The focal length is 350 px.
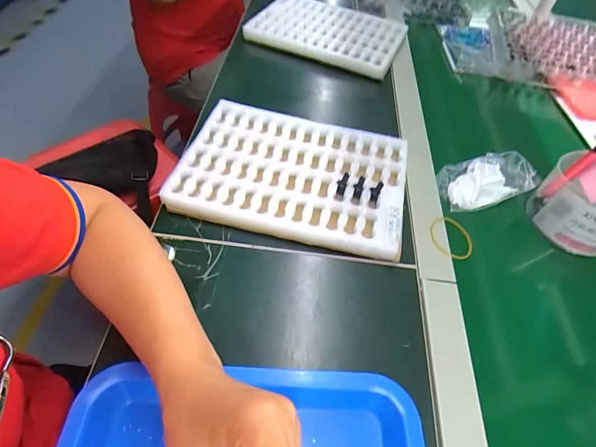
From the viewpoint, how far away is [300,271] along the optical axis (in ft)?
1.241

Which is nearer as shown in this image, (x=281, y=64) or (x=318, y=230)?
(x=318, y=230)

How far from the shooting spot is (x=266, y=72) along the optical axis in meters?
0.716

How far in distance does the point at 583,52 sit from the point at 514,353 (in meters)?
0.596

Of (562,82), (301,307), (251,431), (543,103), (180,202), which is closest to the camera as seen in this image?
(251,431)

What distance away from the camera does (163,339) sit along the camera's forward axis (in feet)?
0.809

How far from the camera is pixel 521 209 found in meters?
0.472

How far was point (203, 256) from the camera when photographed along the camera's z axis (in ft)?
1.244

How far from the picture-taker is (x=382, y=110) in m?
0.620

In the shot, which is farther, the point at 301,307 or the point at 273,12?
the point at 273,12

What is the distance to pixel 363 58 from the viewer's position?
604 mm

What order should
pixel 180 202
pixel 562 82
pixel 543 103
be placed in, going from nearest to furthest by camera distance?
1. pixel 180 202
2. pixel 562 82
3. pixel 543 103

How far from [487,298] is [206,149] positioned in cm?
66.0

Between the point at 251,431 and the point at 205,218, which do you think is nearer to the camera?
the point at 251,431

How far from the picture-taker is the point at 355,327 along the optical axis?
34.7 cm

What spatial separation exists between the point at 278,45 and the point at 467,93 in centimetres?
38.7

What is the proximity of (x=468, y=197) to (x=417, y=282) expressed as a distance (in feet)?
0.499

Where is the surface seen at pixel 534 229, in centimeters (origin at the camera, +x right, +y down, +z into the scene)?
(31.8, 0.9, 47.2)

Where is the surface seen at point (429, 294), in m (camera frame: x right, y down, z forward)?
(0.143, 0.077, 0.379)

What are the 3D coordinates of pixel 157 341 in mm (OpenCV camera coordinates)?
(-98, 83, 246)

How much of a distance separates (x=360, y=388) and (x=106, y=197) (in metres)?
0.289

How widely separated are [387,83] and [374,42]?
7.6 cm

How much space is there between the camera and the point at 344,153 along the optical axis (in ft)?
1.488
